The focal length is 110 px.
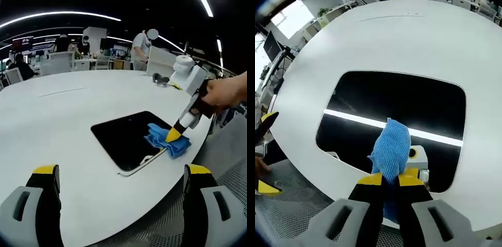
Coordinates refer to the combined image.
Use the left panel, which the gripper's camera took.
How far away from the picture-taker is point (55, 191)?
2.46 inches

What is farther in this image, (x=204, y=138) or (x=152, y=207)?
(x=204, y=138)

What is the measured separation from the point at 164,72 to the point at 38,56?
492.8 cm

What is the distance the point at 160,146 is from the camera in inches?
10.43

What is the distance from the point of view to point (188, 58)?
0.160 metres

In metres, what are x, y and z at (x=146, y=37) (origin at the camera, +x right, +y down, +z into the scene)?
(0.407, -1.450, 1.388)

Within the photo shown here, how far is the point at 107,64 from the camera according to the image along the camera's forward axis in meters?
3.042

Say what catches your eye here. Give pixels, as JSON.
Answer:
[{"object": "mirror", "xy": [123, 136]}]

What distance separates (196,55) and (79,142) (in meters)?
5.894

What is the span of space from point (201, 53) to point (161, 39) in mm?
2074

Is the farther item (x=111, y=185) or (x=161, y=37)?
(x=161, y=37)

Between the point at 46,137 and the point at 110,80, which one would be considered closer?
the point at 46,137

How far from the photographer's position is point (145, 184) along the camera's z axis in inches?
7.20

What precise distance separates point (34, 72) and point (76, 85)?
2251 millimetres

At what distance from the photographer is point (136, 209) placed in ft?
0.457

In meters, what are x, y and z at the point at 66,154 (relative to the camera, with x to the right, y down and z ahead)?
(-0.125, 0.068, 0.212)

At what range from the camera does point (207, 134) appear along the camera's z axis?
36.8 centimetres

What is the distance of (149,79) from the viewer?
102.2cm
